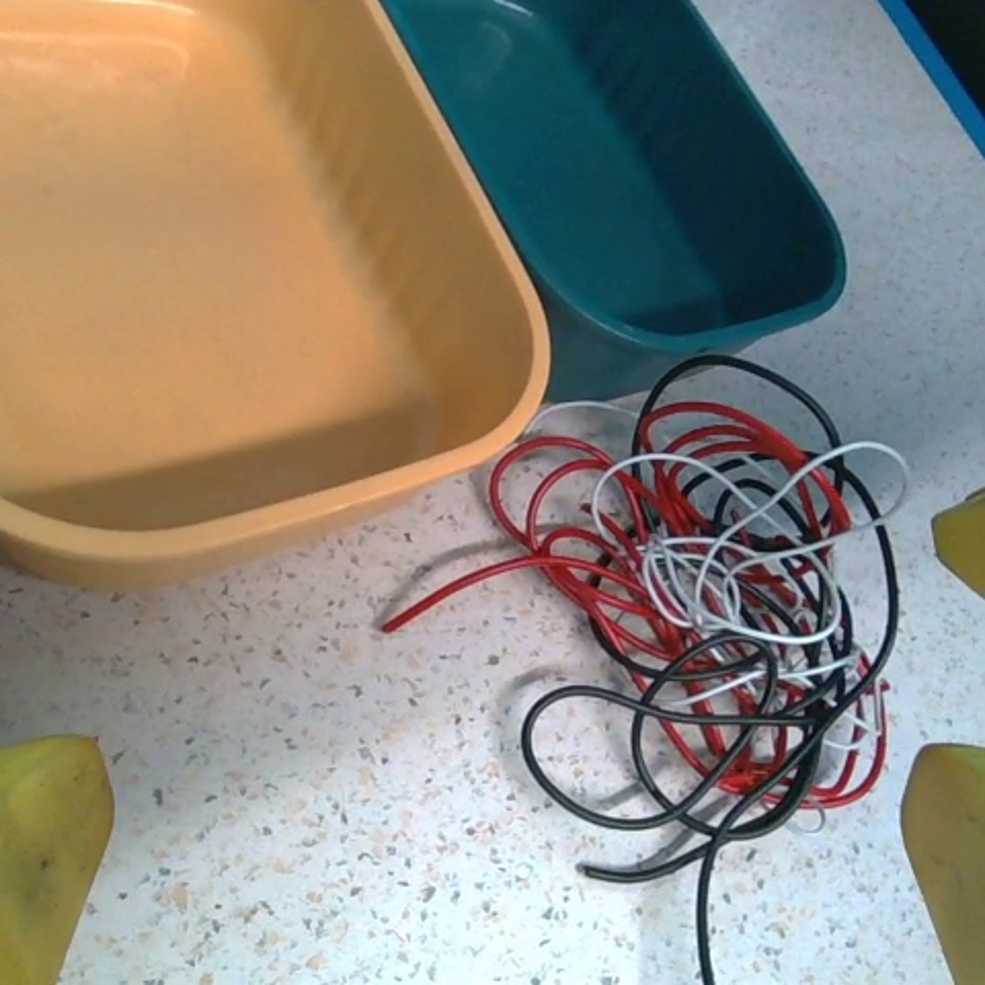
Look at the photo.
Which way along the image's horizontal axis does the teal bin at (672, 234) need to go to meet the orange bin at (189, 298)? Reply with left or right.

Left

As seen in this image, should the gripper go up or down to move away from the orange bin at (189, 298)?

Down

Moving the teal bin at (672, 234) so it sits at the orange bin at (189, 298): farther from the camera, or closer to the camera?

Closer

